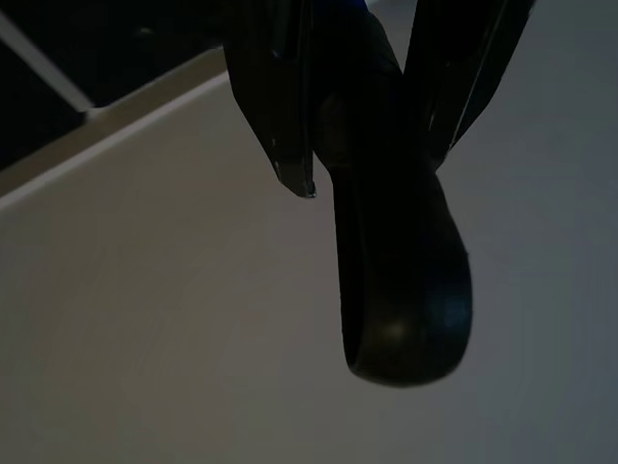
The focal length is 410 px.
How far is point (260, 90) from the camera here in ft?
0.217

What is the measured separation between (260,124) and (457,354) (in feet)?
0.168

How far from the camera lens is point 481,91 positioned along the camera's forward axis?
0.069 m

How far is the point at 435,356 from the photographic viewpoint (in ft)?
0.202

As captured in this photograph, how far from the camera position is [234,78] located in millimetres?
68

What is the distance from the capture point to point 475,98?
7.0 centimetres

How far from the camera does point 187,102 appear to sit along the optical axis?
72.8cm

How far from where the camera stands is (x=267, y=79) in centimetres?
6.4

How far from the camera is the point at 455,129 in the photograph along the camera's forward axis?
75 millimetres

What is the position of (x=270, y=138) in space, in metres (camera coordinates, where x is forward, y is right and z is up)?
(0.076, -0.007, 0.017)

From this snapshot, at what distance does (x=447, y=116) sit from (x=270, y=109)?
3.2cm

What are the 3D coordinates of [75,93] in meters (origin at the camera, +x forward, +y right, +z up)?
(0.735, -0.422, 0.250)

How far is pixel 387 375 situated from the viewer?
0.064 metres

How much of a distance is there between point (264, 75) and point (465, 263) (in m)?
0.043

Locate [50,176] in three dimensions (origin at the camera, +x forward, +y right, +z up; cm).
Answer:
(74.0, -47.1, 10.1)
